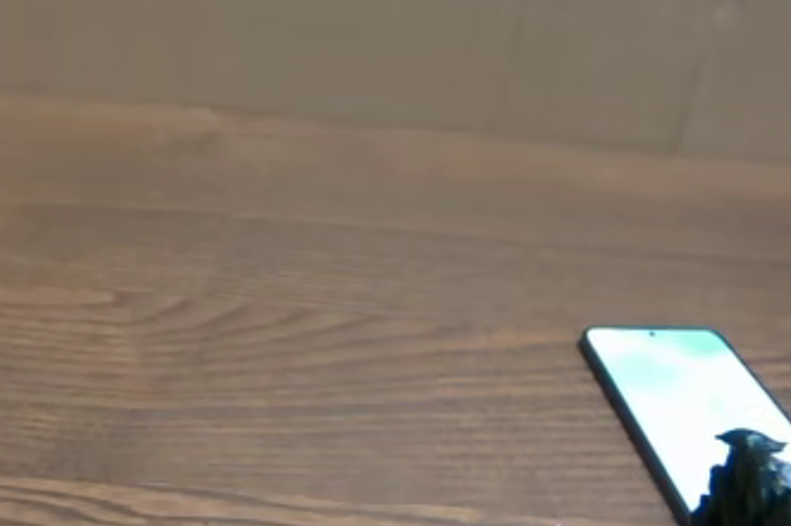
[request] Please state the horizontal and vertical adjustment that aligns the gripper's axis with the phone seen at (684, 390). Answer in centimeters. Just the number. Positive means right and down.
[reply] 18.5, 15.6
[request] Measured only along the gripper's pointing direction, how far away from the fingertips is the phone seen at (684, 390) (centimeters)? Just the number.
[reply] 21.7
